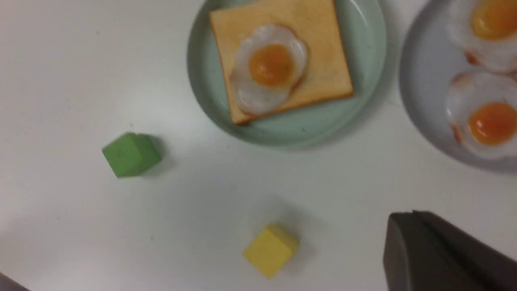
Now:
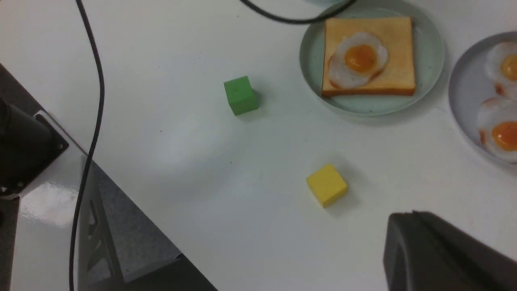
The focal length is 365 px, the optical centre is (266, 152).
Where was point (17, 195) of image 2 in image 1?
out of view
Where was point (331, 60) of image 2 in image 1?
[232, 77]
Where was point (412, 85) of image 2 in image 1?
[349, 88]
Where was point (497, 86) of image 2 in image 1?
[468, 54]
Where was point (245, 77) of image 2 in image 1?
[128, 134]
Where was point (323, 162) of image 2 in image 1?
[262, 216]
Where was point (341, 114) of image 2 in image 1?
[268, 144]
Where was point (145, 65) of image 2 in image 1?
[7, 134]
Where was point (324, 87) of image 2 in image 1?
[234, 117]
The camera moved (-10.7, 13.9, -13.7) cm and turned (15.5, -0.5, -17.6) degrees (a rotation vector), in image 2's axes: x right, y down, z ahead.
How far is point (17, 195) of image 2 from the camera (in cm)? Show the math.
In image 1: out of view, so can't triangulate
Estimated depth ≈ 52.7 cm
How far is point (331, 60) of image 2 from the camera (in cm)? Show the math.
In image 1: (232, 77)
Lens distortion: small
Without the rotation = (232, 77) rotated by (-15.5, 0.5, 17.6) degrees = (245, 169)
Parallax in y = 169 - 60 = 109 px
Pixels from centre = 169 - 152 = 17 px
Depth = (focal length · move down - pixels from centre · move ahead) / parallax = (365 · 13.9 - 17 · (-13.7)) / 109 = (5073.5 - (-232.9)) / 109 = 5306.4 / 109 = 48.7 cm
